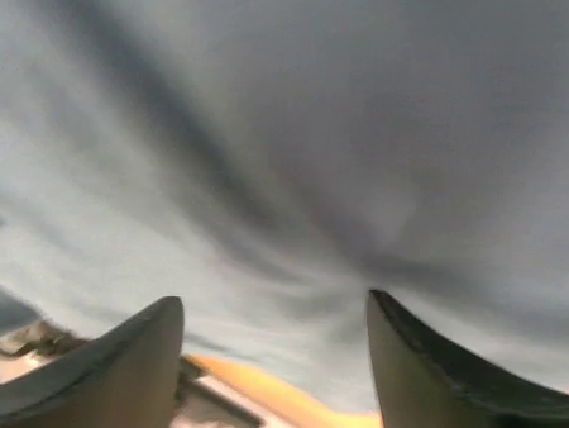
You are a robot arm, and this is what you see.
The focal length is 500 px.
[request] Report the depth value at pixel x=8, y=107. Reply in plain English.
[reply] Maybe 128 mm.
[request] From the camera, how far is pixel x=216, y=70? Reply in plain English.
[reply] It's about 101 mm away.
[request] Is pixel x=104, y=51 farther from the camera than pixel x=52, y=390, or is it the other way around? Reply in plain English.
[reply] I'd go with pixel x=104, y=51.
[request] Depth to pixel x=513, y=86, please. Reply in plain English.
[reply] About 87 mm from the camera.
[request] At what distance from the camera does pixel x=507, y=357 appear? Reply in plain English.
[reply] Estimated at 162 mm.
